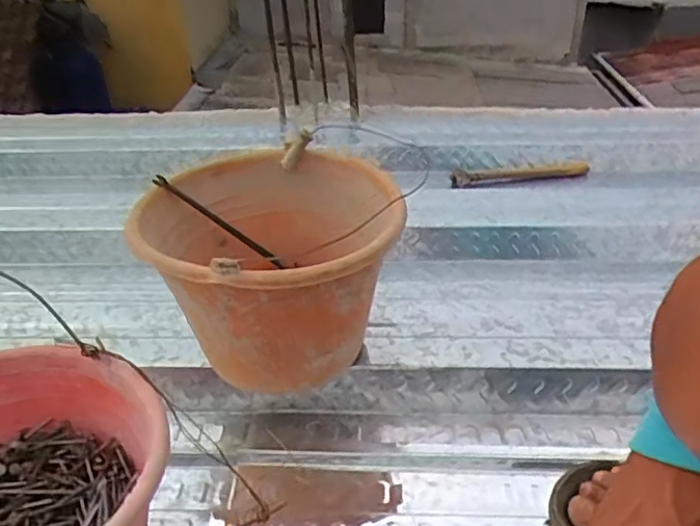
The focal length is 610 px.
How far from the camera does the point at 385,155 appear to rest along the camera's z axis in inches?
50.03

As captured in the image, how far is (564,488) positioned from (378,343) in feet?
0.921

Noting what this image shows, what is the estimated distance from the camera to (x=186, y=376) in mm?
744

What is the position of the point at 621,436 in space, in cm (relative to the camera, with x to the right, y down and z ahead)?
(30.4, 19.3, 68.4)

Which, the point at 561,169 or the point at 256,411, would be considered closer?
the point at 256,411

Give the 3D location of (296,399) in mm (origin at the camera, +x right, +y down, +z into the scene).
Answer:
(-64, 163, 732)

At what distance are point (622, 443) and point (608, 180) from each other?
2.259ft

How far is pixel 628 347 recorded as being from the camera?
0.733 metres

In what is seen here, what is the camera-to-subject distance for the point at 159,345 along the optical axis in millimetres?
774

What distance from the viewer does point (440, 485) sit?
25.13 inches

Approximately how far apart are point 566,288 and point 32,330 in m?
0.756

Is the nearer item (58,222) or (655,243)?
(655,243)

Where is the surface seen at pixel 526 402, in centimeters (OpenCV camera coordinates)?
(20.5, 16.3, 71.4)

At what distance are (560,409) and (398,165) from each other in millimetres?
668

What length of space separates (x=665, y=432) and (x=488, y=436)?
32.7 centimetres

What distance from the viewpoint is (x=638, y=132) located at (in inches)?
54.14

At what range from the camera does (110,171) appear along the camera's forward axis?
1.397 meters

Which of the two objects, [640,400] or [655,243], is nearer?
[640,400]

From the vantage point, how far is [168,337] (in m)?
0.790

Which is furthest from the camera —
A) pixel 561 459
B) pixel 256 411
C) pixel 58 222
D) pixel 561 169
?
pixel 561 169

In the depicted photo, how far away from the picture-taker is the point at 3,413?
551mm

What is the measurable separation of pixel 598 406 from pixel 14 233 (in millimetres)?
975

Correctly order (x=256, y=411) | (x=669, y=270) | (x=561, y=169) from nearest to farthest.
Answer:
(x=256, y=411) < (x=669, y=270) < (x=561, y=169)
